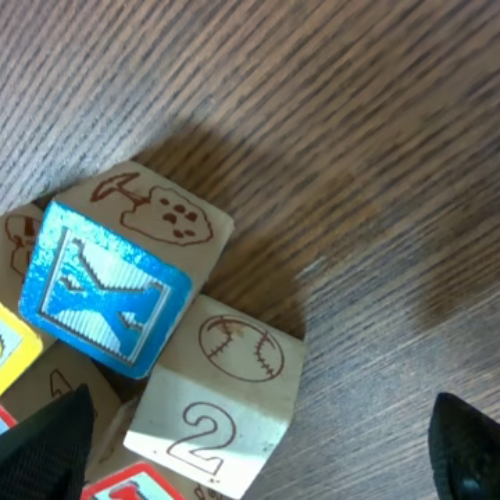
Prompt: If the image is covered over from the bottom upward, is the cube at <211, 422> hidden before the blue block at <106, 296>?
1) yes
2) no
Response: 1) yes

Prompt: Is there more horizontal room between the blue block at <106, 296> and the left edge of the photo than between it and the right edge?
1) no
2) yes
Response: 1) no

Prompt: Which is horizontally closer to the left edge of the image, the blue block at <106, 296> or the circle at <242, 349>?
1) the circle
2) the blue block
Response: 2) the blue block

